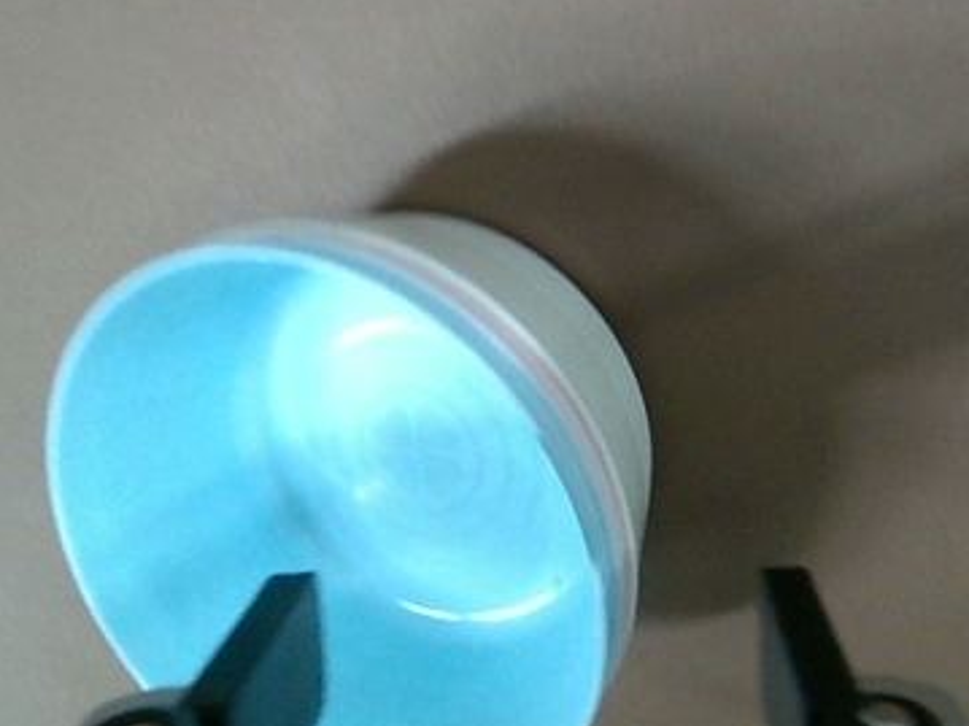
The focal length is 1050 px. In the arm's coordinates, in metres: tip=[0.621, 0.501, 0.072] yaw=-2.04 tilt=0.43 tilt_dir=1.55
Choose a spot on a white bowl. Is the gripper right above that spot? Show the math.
White bowl: pixel (549, 319)
Spot straight below the gripper: (652, 453)
Offset right in the image ≈ -0.009 m
Offset up in the image ≈ 0.039 m
Image right, in the arm's axes = (cos(yaw), sin(yaw)) = (cos(-2.04), sin(-2.04)) = (-0.452, -0.892)
Image up, in the arm's axes = (-sin(yaw), cos(yaw)) = (0.892, -0.452)
Move = offset right · image right + offset up · image up = -0.009 · (-0.452, -0.892) + 0.039 · (0.892, -0.452) = (0.039, -0.010) m
Goal = tip + move = (0.621, 0.501) + (0.039, -0.010) = (0.660, 0.491) m
Length of the move = √(0.039² + (-0.010)²) = 0.040 m
Lined up (within 0.02 m)? 0.040 ≥ 0.02, so no
